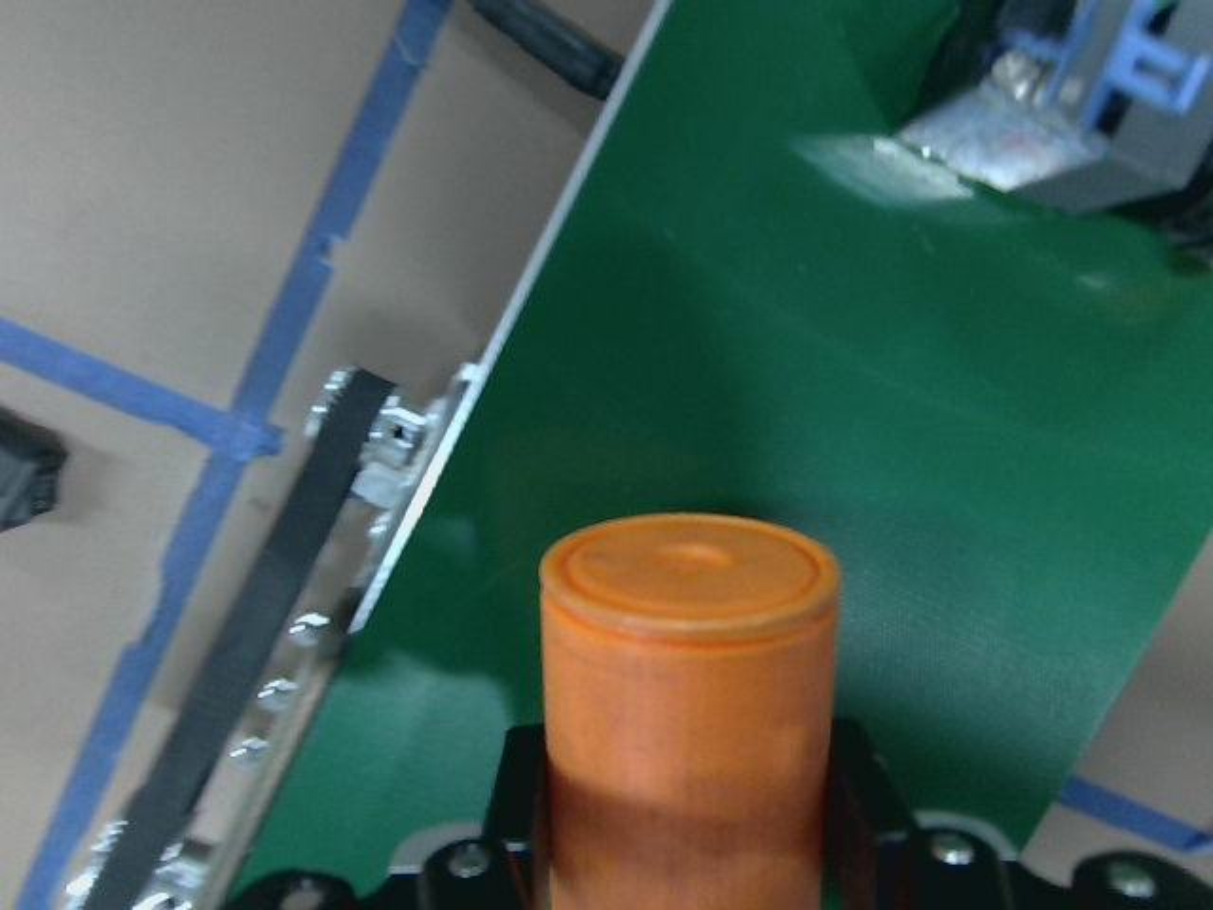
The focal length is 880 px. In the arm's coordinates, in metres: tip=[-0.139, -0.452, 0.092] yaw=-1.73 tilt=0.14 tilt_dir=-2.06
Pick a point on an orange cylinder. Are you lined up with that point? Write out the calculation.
Orange cylinder: at (688, 624)
Going straight down, the gripper lands at: (680, 773)
Offset right in the picture ≈ -0.004 m
Offset up in the picture ≈ 0.039 m
Picture right, in the arm's axes = (cos(yaw), sin(yaw)) = (cos(-1.73), sin(-1.73)) = (-0.159, -0.987)
Picture up, in the arm's axes = (-sin(yaw), cos(yaw)) = (0.987, -0.159)
Move = offset right × picture right + offset up × picture up = -0.004 × (-0.159, -0.987) + 0.039 × (0.987, -0.159) = (0.039, -0.002) m
Goal = tip + move = (-0.139, -0.452) + (0.039, -0.002) = (-0.100, -0.454) m
Length of the move = √(0.039² + (-0.002)²) = 0.039 m
Lined up (within 0.02 m)? 0.039 ≥ 0.02, so no
